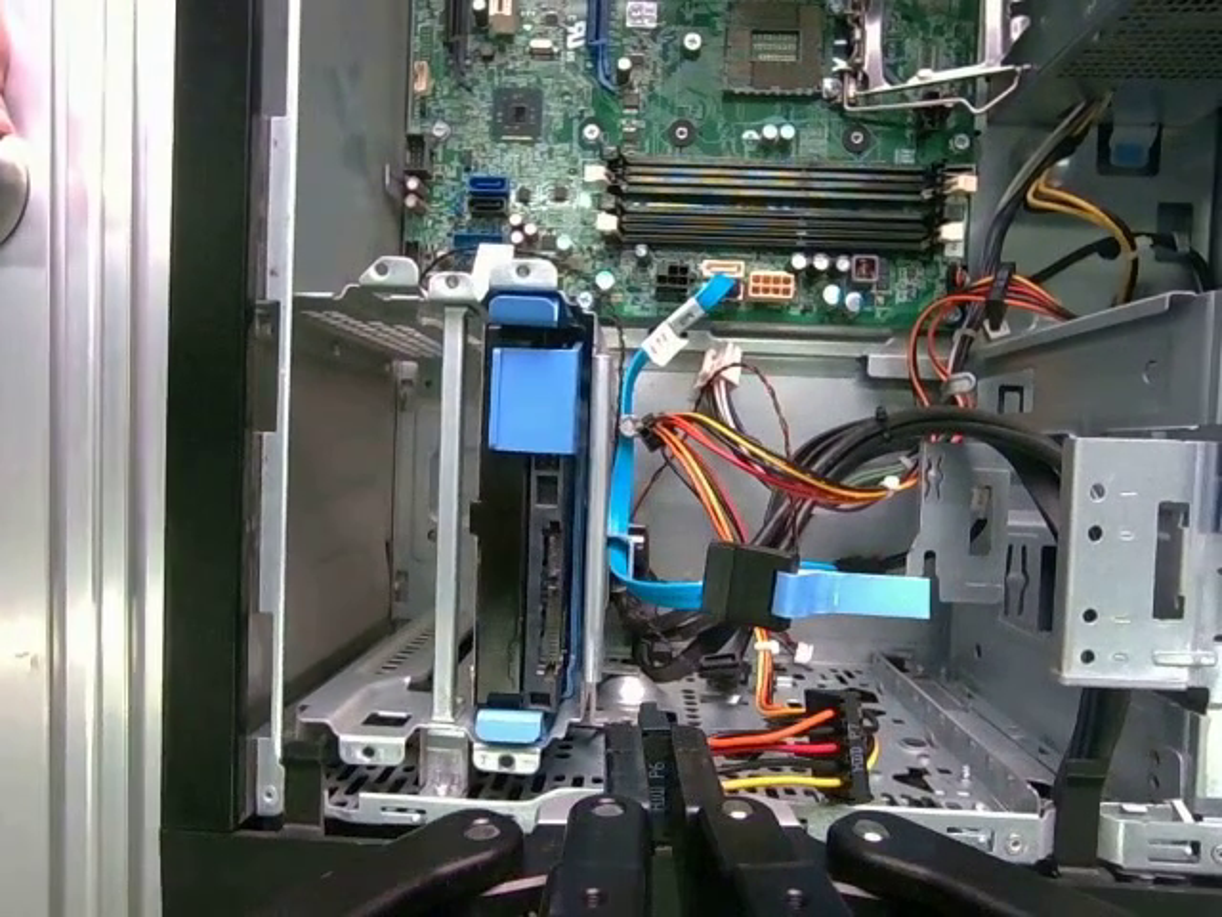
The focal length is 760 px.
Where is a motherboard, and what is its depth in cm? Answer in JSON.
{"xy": [655, 144], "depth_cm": 32.6}
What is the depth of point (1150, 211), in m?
0.33
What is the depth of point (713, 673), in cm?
27.7
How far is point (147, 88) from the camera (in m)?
0.35
